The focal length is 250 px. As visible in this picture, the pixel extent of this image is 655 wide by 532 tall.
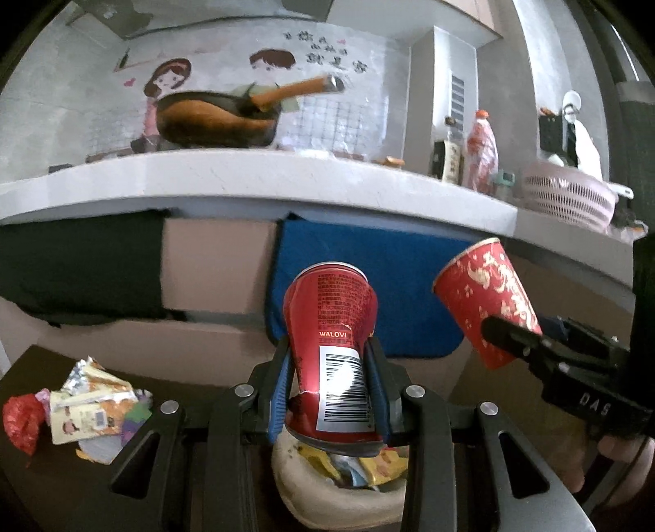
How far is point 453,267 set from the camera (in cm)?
15.5

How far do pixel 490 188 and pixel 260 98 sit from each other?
0.586 meters

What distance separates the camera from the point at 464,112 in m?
0.632

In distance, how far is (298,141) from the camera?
766mm

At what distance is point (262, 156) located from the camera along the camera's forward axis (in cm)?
24.6

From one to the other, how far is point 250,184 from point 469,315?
24.4 centimetres

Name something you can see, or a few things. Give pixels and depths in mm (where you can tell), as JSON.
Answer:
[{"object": "crumpled red scrap", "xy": [21, 418]}, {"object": "can", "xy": [334, 352], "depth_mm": 99}]

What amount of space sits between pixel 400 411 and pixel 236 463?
0.168ft

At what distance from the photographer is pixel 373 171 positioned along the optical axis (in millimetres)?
274

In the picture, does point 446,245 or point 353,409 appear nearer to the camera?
point 353,409

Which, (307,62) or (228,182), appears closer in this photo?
(228,182)

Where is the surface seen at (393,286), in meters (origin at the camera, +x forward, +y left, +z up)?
(0.352, -0.093, -0.014)

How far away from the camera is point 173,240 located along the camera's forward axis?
0.912ft

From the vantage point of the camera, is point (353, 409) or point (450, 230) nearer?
point (353, 409)

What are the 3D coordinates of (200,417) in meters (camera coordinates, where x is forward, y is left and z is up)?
(0.066, 0.042, -0.047)

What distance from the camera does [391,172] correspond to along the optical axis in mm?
278

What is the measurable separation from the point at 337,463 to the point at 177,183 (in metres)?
0.391

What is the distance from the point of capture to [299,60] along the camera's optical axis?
0.650 metres
